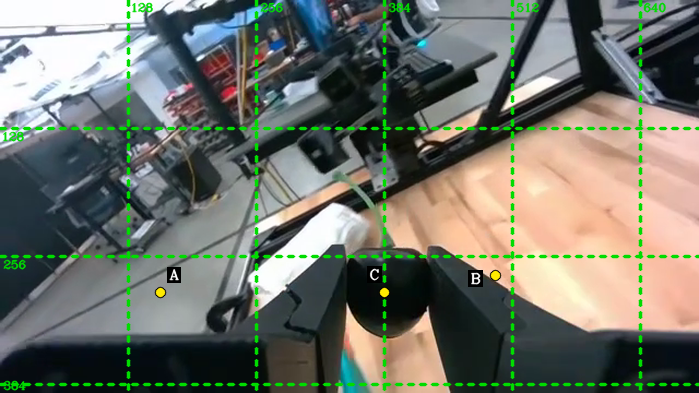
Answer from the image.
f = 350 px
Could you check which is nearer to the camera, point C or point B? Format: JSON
{"value": "point C"}
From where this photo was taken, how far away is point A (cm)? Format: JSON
{"value_cm": 300.6}
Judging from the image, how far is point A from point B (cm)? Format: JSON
{"value_cm": 323.5}
